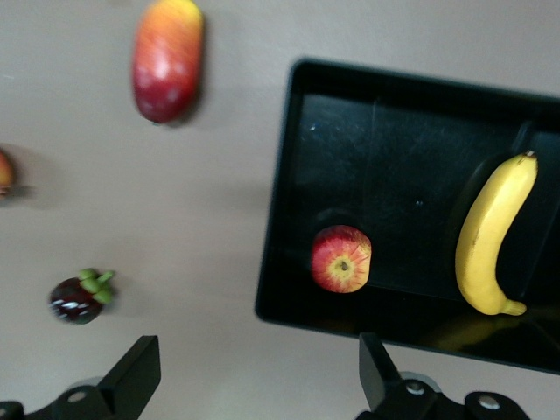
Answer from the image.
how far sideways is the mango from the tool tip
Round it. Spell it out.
left by ten centimetres

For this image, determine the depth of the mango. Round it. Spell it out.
thirty-two centimetres

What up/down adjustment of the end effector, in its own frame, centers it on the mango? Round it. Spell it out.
up by twenty centimetres

